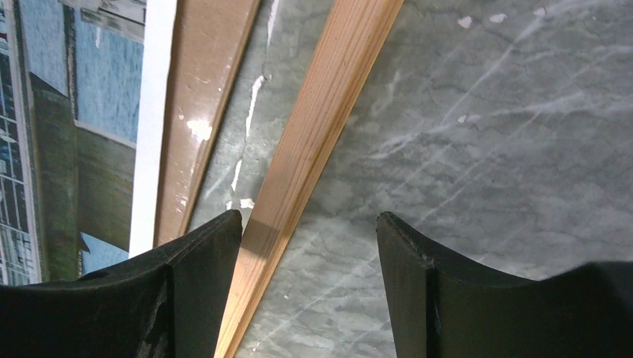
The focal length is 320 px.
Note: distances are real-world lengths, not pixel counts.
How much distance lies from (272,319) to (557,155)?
0.168 m

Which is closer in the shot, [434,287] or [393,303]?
[434,287]

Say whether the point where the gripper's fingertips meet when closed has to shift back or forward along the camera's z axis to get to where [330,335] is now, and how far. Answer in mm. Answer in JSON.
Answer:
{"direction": "forward", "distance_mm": 40}

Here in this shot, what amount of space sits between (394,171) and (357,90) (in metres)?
0.039

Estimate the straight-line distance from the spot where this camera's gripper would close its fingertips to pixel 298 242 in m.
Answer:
0.024

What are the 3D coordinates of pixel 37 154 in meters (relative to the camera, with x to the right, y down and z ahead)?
(-0.147, -0.012, 0.166)

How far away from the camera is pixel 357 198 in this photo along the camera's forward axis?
15.1 centimetres

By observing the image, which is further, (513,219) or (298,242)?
(298,242)

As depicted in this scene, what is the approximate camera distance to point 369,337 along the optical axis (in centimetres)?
18.5

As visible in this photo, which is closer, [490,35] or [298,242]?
[490,35]

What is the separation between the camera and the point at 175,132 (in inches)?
5.82

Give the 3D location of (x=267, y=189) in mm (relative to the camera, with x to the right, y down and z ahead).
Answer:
(-25, 6, 146)

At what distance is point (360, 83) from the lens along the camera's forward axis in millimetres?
125

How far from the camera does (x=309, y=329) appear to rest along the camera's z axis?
19.0 centimetres

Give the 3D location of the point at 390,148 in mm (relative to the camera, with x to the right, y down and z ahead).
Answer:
(29, -12, 139)

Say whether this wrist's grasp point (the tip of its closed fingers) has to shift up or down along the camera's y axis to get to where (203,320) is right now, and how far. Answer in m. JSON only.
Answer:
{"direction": "down", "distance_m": 0.026}

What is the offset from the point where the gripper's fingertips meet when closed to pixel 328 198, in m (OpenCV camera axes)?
(0.008, -0.009, 0.004)

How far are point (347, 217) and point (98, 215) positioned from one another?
0.136 meters

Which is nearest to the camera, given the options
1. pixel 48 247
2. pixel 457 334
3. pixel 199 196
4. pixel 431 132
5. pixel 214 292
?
pixel 457 334

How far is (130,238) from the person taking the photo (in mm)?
178

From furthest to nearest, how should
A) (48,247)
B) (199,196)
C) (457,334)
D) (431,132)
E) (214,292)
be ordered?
1. (48,247)
2. (199,196)
3. (431,132)
4. (214,292)
5. (457,334)

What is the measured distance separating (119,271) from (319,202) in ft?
0.300

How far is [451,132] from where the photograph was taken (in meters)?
0.132

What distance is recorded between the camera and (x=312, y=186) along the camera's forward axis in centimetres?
14.8

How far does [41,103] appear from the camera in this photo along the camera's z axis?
15.3cm

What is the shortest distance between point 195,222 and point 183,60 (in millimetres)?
82

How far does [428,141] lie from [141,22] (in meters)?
0.127
